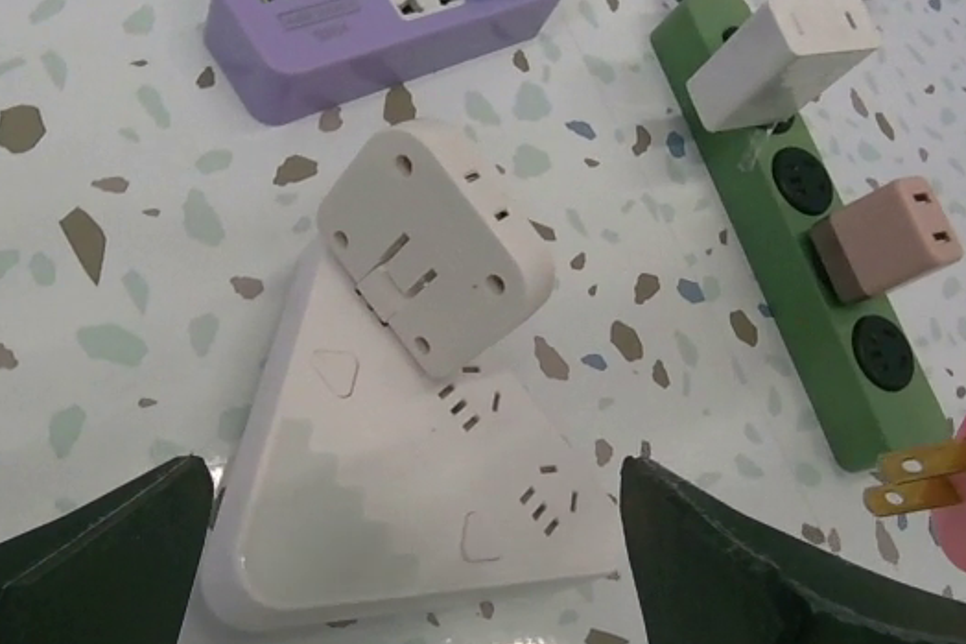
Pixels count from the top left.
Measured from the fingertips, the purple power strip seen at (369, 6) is 19.9cm away.
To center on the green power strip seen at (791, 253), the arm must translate right.
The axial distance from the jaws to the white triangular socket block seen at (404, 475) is 3.1cm.
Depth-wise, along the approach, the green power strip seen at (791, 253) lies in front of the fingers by 17.5cm.
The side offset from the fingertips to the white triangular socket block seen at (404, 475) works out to 0.5cm left.
